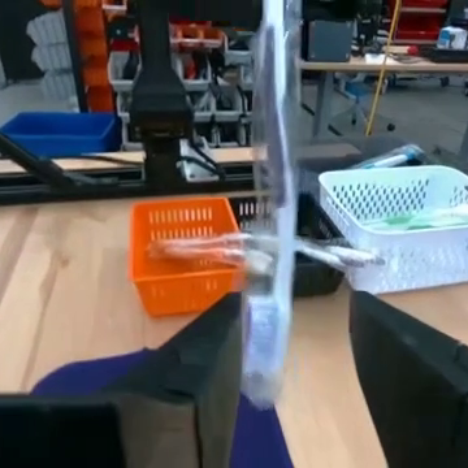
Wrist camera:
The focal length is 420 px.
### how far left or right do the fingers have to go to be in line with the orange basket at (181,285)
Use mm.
78 mm to the left

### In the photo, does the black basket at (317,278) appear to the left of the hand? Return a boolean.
False

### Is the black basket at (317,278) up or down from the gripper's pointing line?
Down

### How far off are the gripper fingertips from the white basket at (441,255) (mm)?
373 mm

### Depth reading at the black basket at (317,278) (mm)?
424 mm

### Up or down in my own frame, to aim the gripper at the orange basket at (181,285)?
Down

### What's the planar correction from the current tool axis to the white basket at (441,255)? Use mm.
183 mm to the right, then 115 mm down

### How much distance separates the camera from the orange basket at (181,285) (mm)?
386 mm

